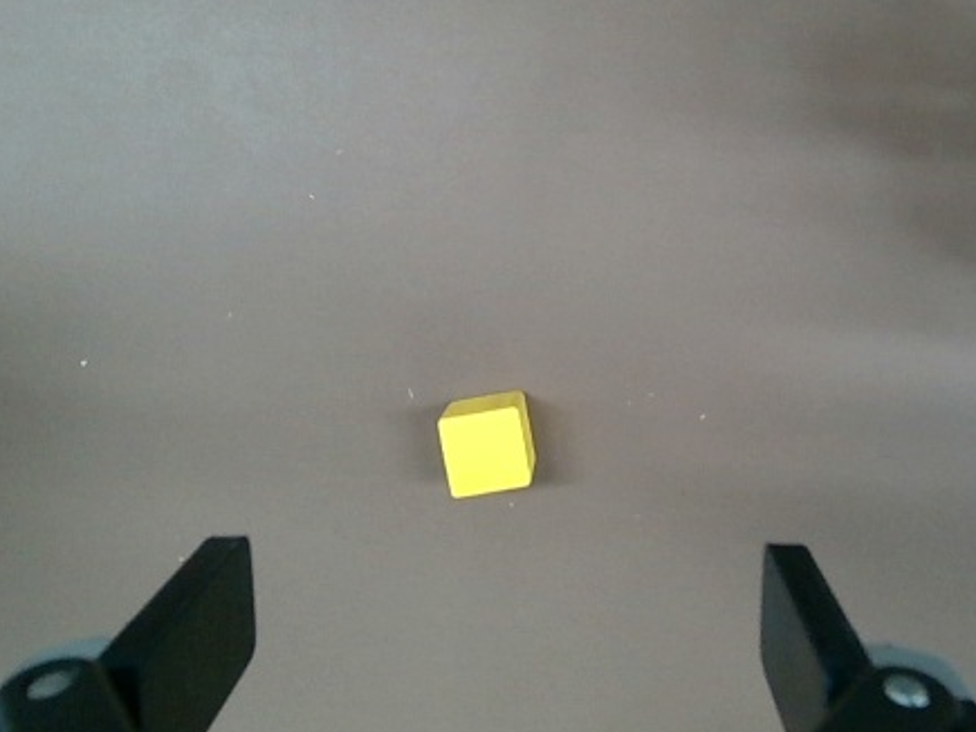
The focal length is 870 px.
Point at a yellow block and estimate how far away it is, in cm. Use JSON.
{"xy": [485, 434], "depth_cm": 51.6}
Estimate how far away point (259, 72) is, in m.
0.558
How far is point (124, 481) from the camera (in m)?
0.576
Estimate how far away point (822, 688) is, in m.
0.114
